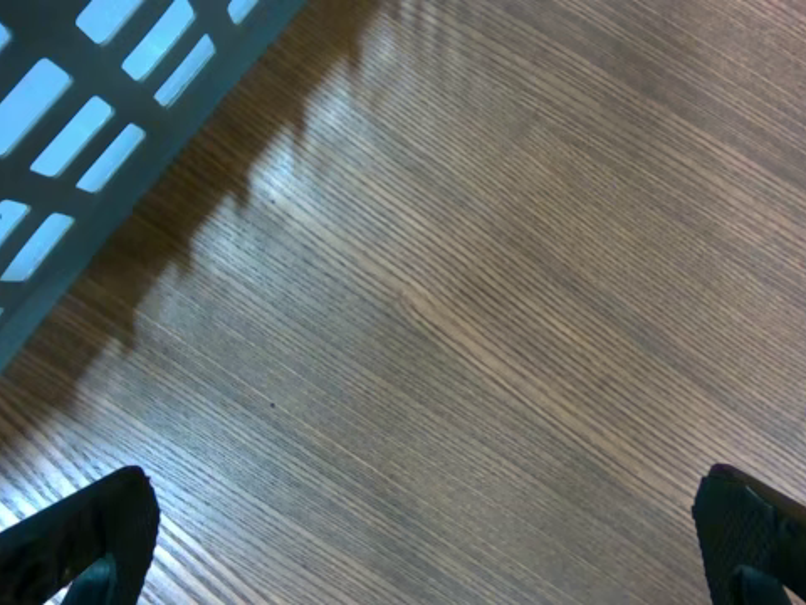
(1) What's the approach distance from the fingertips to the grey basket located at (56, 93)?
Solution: around 7.5 centimeters
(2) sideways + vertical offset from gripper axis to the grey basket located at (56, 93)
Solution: left: 9.4 centimeters; up: 6.0 centimeters
